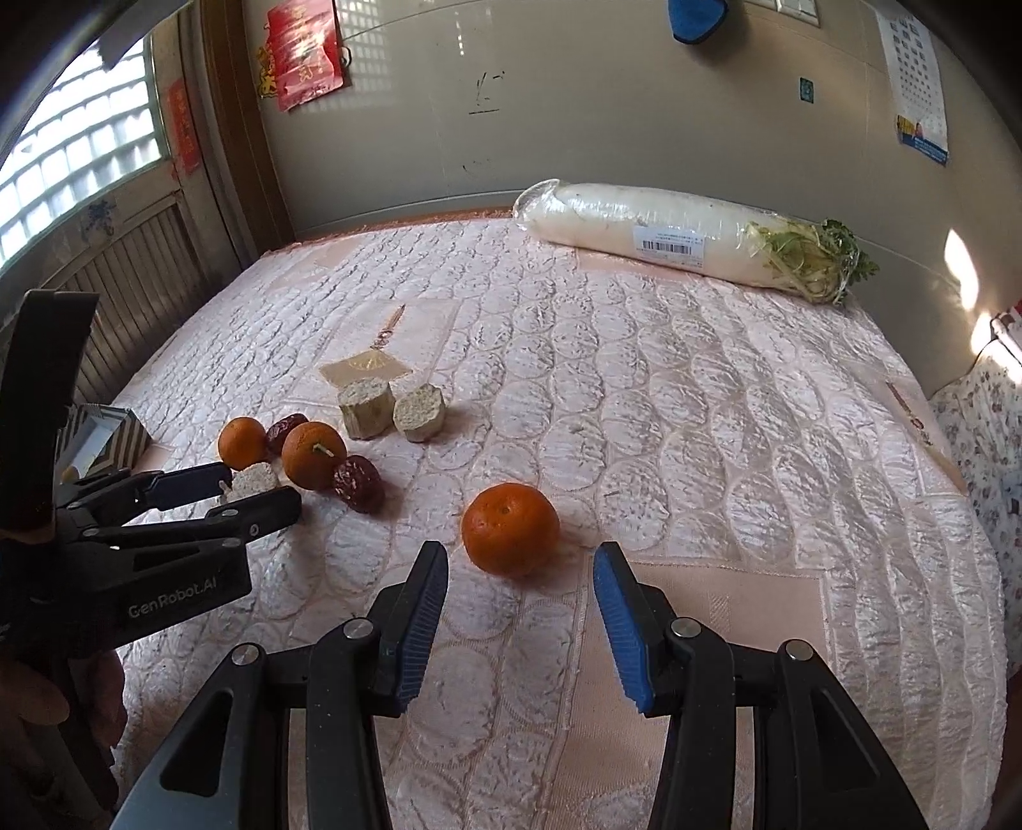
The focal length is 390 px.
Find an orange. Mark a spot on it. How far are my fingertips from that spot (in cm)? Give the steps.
Where the fingertips would meet: pixel (516, 561), depth ≈ 12.9 cm
Orange: pixel (509, 528), depth ≈ 12.7 cm
Forward = object depth - fingertip depth = 12.7 - 12.9 = -0.2 cm
Right of the fingertips ≈ -0.2 cm
Down from the fingertips ≈ -1.2 cm
Total distance = √(forward² + right² + down²) = √((-0.2)² + (-0.2)² + (-1.2)²) = 1.2 cm
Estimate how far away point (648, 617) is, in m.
0.079
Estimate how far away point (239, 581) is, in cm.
10.2
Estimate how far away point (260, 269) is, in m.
0.476
